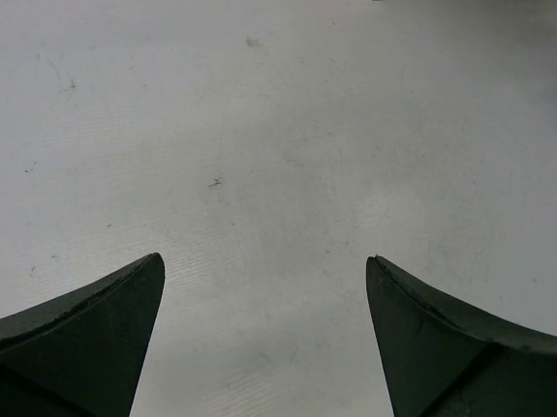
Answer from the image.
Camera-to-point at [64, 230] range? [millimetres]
337
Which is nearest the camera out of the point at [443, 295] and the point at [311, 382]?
point at [443, 295]
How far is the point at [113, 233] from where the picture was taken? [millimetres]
346
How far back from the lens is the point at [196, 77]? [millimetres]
403
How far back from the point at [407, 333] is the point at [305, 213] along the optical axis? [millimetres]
291
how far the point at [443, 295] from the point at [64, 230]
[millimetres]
334
